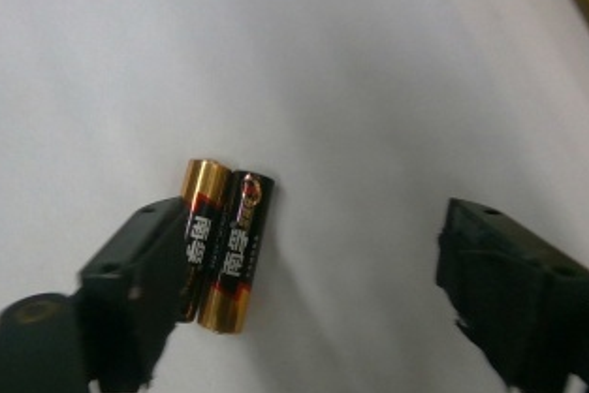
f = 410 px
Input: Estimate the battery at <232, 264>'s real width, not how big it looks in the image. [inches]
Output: Approximately 0.5 in.
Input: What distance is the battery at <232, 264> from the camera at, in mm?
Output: Its depth is about 123 mm.
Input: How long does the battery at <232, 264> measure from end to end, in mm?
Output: It's about 49 mm long.
